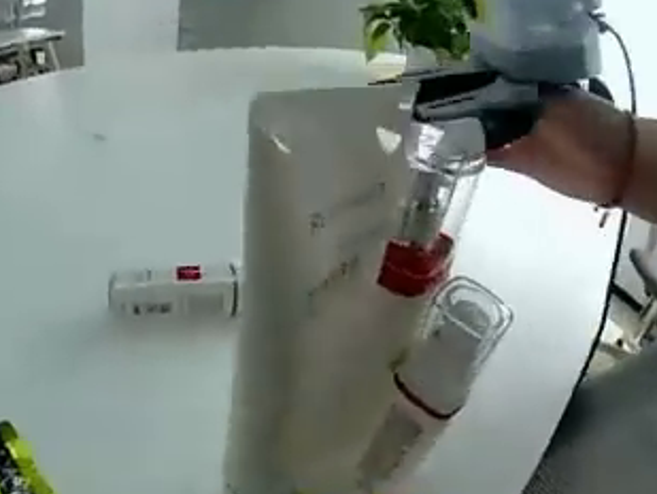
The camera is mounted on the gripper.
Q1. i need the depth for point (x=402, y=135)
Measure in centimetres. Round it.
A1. 11 centimetres

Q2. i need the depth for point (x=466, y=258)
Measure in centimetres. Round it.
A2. 43 centimetres

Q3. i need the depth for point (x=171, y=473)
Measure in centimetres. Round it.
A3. 19 centimetres

